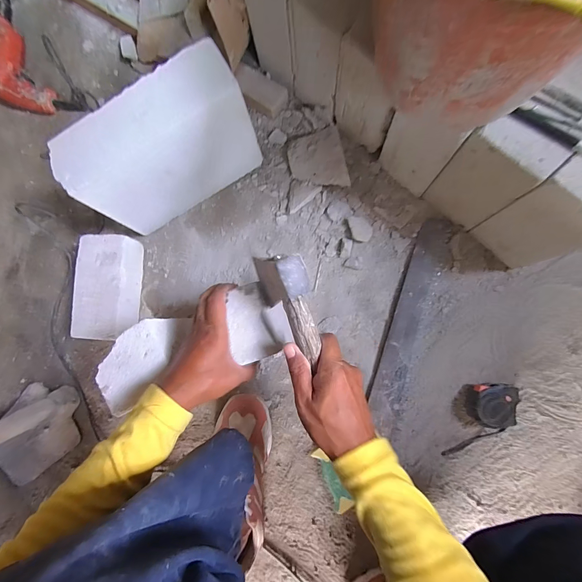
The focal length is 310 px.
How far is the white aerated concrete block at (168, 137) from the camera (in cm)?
54.1
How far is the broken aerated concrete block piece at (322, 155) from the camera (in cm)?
58.2
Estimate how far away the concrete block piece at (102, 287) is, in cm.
61.7
